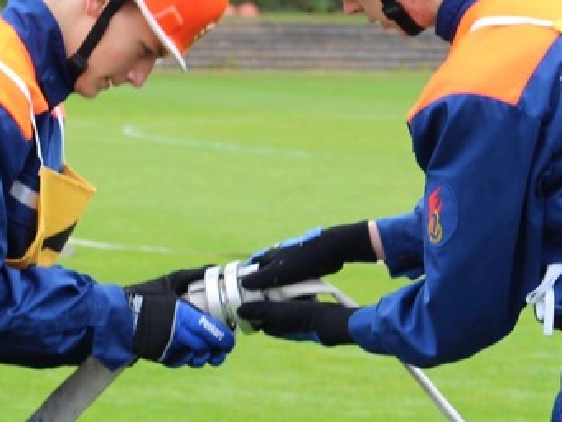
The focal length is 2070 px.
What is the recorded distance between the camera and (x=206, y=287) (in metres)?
4.79

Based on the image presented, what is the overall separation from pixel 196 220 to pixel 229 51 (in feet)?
92.0

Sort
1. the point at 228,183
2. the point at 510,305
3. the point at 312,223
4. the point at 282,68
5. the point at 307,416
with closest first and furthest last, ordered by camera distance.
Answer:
the point at 510,305 → the point at 307,416 → the point at 312,223 → the point at 228,183 → the point at 282,68

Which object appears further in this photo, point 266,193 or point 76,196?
point 266,193

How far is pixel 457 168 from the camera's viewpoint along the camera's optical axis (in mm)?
4032

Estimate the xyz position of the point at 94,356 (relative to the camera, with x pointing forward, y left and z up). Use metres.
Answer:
(4.47, 0.40, -0.32)

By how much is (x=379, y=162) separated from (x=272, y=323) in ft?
52.6

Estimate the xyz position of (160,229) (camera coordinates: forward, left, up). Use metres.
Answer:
(14.91, 0.87, -0.14)

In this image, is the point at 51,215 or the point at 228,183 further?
the point at 228,183

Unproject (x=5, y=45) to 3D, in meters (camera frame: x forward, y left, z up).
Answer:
(4.35, 0.58, 0.35)

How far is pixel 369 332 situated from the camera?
14.4ft

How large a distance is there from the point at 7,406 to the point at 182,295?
456 cm

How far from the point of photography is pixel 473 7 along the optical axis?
13.9 ft

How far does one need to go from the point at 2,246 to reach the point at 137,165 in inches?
630

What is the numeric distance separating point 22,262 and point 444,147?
3.18ft

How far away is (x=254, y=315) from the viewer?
4.74m

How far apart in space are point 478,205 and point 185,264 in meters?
9.21

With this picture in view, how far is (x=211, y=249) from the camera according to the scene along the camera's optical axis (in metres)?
13.8

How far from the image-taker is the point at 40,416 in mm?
4667

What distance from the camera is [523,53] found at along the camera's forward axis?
404 centimetres

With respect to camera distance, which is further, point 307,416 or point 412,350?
point 307,416

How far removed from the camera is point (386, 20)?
4.41 meters

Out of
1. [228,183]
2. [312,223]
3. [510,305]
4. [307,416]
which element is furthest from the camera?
[228,183]
